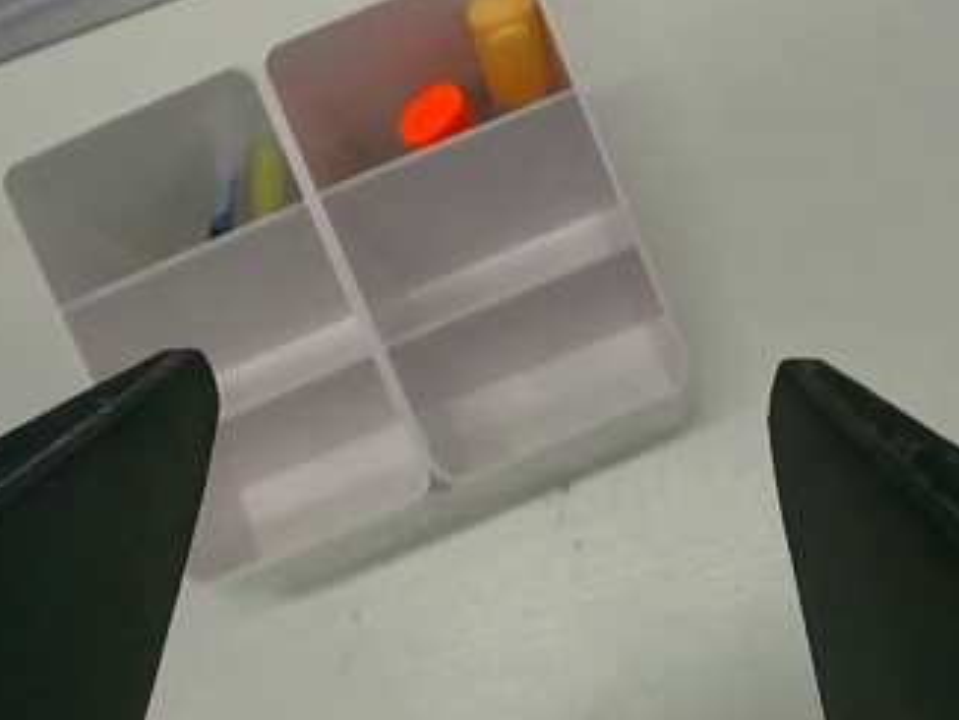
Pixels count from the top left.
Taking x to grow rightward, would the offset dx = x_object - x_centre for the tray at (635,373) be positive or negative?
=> Positive
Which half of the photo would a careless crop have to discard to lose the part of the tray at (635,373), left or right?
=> Right
